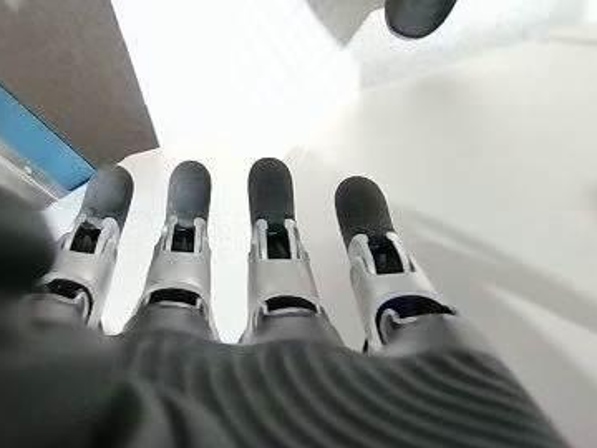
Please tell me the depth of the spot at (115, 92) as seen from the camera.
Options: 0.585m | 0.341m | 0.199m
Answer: 0.585m
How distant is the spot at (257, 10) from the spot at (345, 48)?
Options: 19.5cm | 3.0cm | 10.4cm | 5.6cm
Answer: 10.4cm
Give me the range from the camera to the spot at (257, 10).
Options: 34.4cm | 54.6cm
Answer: 54.6cm
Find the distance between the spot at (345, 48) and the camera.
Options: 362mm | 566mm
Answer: 566mm
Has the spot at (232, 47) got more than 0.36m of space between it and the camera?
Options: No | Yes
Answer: Yes
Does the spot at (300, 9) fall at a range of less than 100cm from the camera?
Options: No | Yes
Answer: Yes
